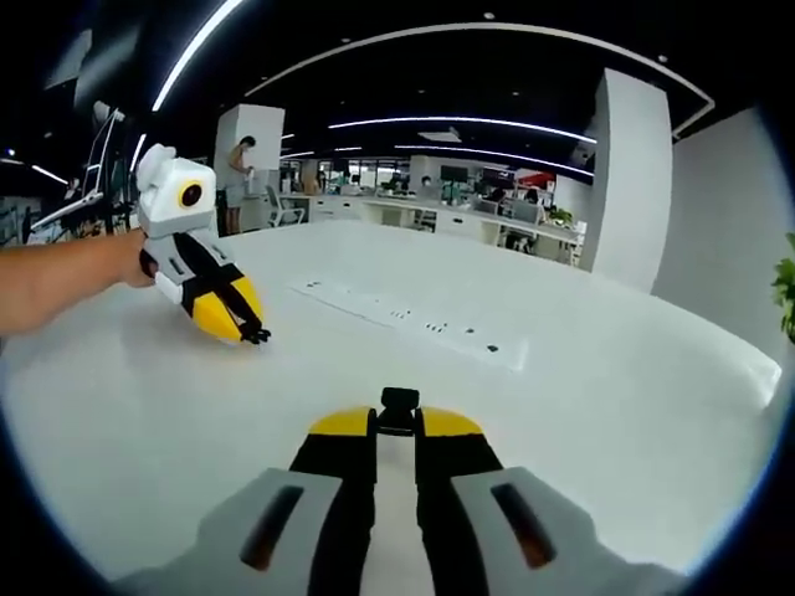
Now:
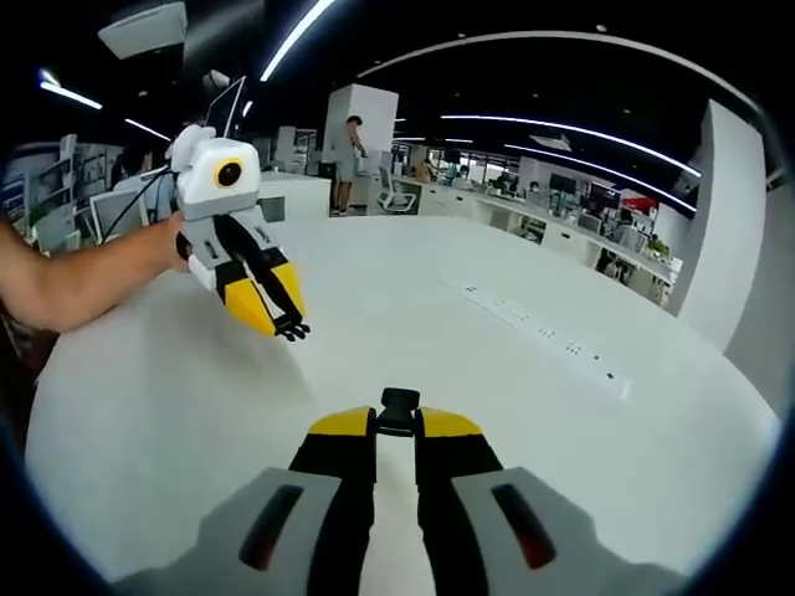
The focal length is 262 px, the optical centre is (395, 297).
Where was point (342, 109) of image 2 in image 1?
[230, 132]
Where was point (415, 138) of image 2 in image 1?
[304, 153]
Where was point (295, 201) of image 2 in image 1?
hidden
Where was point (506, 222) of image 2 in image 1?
[398, 219]
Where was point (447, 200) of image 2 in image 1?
[335, 208]
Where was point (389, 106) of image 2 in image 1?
[276, 123]
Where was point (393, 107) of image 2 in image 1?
[279, 123]
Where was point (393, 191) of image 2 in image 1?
[281, 209]
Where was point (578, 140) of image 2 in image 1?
[467, 130]
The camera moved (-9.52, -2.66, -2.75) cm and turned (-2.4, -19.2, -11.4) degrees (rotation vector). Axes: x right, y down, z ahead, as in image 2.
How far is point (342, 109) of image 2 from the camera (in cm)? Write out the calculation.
Same point in image 1: (230, 132)
Lens distortion: too large to triangulate
Depth by eye ~ 365.4 cm
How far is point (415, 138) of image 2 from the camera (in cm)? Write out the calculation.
Same point in image 1: (304, 153)
Lens distortion: too large to triangulate
Depth by eye ~ 494.5 cm
